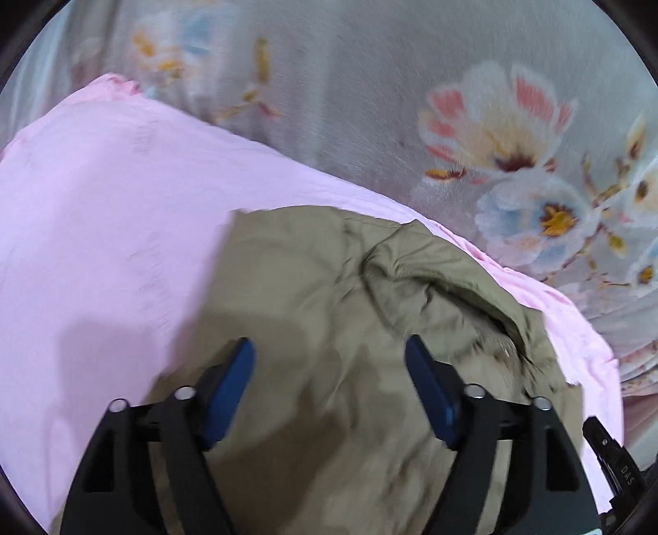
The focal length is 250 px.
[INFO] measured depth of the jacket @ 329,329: 17 centimeters.
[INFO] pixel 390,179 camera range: 33 centimeters.
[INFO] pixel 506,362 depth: 19 centimeters.
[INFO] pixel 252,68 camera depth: 24 centimeters.
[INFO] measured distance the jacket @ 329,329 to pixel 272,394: 6 centimeters.
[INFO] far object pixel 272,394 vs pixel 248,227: Pixel 248,227.
